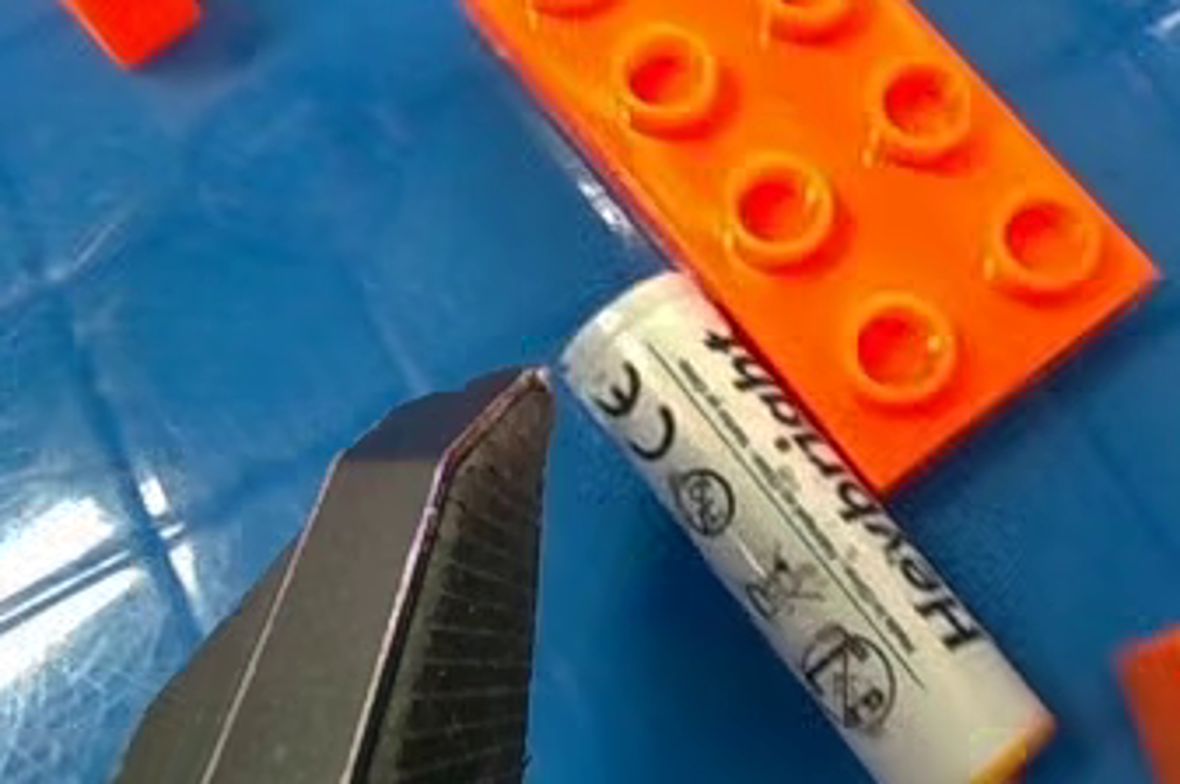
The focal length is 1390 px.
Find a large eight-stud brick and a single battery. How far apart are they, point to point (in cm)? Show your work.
Large eight-stud brick: at (803, 134), depth ≈ 11.7 cm
Single battery: at (803, 558), depth ≈ 10.6 cm
Gap in the image plane ≈ 3.4 cm
Depth gap = 11.7 - 10.6 = 1.1 cm
Straight-line distance = √(gap in the image plane² + depth gap²) = √(3.4² + 1.1²) = 3.6 cm
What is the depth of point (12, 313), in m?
0.130
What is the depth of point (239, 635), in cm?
6.9
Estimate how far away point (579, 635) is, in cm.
11.6
